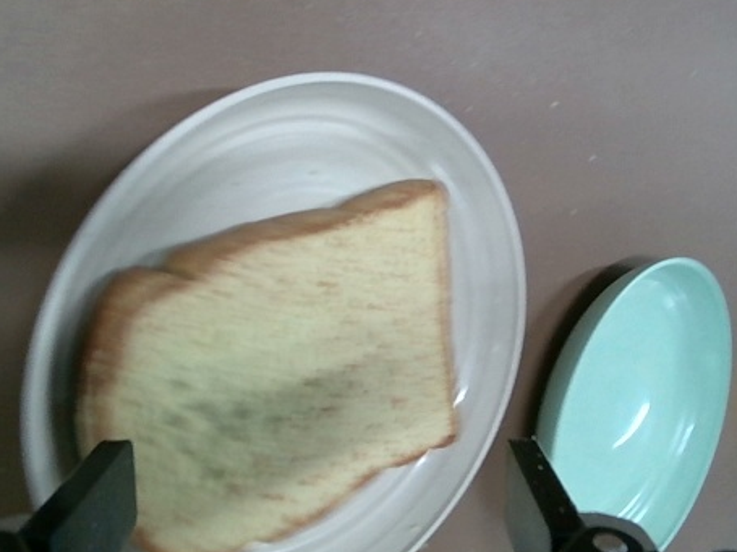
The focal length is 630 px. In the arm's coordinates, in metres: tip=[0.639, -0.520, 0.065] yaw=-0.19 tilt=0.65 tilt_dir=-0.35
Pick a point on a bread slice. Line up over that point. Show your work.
Bread slice: at (271, 369)
Where the gripper would land: (239, 388)
Offset right in the picture ≈ 0.012 m
Offset up in the picture ≈ 0.002 m
Picture right, in the arm's axes = (cos(yaw), sin(yaw)) = (cos(-0.19), sin(-0.19)) = (0.982, -0.189)
Picture up, in the arm's axes = (-sin(yaw), cos(yaw)) = (0.189, 0.982)
Move = offset right · picture right + offset up · picture up = 0.012 · (0.982, -0.189) + 0.002 · (0.189, 0.982) = (0.012, 0.000) m
New position = tip + move = (0.639, -0.520) + (0.012, 0.000) = (0.651, -0.520) m
Length of the move = √(0.012² + 0.000²) = 0.012 m
Lined up to begin with (within 0.02 m)? 0.012 < 0.02, so yes
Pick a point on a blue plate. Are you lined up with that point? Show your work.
Blue plate: at (635, 399)
Where the gripper would land: (239, 388)
Offset right in the picture ≈ 0.282 m
Offset up in the picture ≈ -0.103 m
Picture right, in the arm's axes = (cos(yaw), sin(yaw)) = (cos(-0.19), sin(-0.19)) = (0.982, -0.189)
Picture up, in the arm's axes = (-sin(yaw), cos(yaw)) = (0.189, 0.982)
Move = offset right · picture right + offset up · picture up = 0.282 · (0.982, -0.189) + (-0.103) · (0.189, 0.982) = (0.257, -0.154) m
New position = tip + move = (0.639, -0.520) + (0.257, -0.154) = (0.896, -0.674) m
Length of the move = √(0.257² + (-0.154)²) = 0.300 m
Lined up (within 0.02 m)? 0.300 ≥ 0.02, so no
